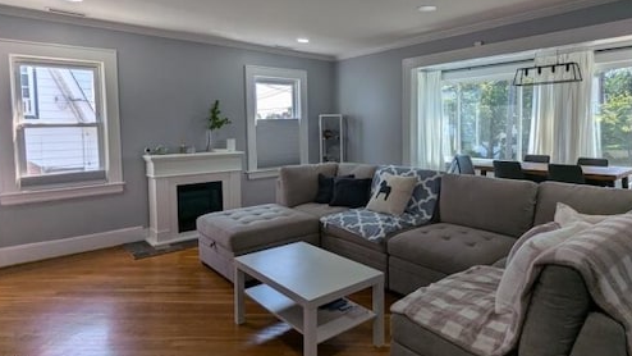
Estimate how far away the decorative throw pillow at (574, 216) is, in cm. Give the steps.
Edges: (556, 203), (608, 217)
Physical size: about 28.6 cm
Size in pixels = sqrt((608 - 556)^2 + (217 - 203)^2) = 54 px
Focal length: about 380 px
Depth = focal length * physical size / size in pixels = 380 * 28.6 / 54 = 201.3 cm
